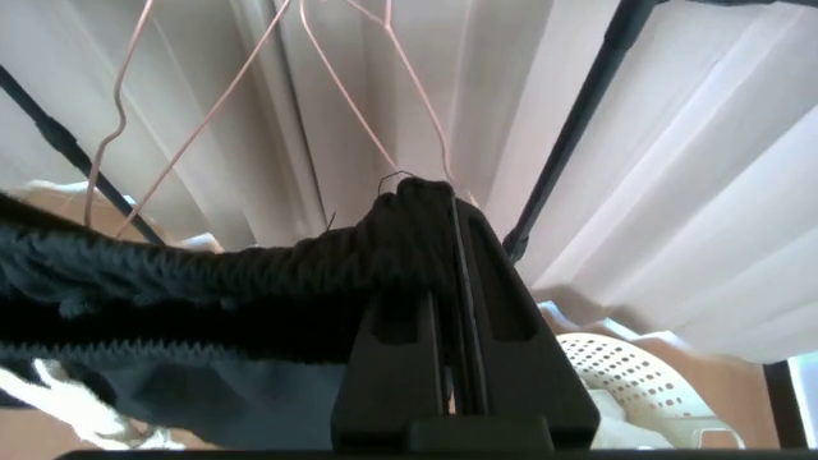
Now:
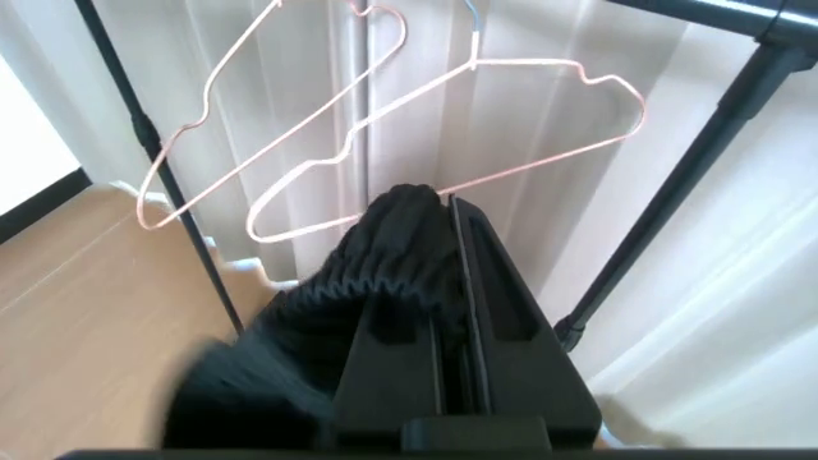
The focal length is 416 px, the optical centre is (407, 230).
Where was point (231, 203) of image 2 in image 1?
[169, 189]
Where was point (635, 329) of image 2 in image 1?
[575, 223]
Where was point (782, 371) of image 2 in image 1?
[694, 232]
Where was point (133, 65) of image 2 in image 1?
[7, 58]
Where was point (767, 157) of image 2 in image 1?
[661, 54]
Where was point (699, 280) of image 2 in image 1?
[621, 171]
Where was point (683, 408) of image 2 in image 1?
[623, 280]
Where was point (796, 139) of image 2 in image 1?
[682, 35]
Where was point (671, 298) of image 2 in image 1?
[600, 191]
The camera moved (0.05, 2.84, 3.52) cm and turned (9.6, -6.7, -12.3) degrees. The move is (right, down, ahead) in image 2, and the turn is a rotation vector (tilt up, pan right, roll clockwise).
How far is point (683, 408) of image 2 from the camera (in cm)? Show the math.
Same point in image 1: (623, 280)
Lens distortion: small
With the camera's turn undone = (623, 280) rotated by (-9.6, 6.7, 12.3) degrees = (675, 416)
Parallax in x = 675 - 683 = -8 px, too small to triangulate
Depth by eye ≈ 94.2 cm
